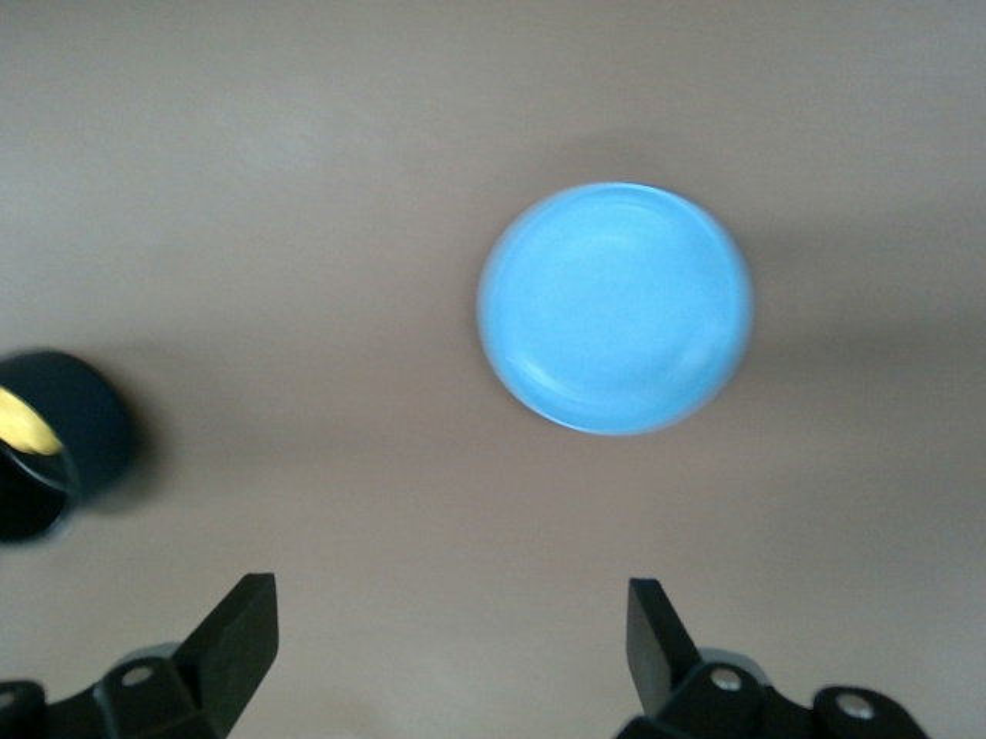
50 cm: is the plate wider than that? Nope
How far away from the viewer does the plate sit? Give it in cm. 47.6 cm
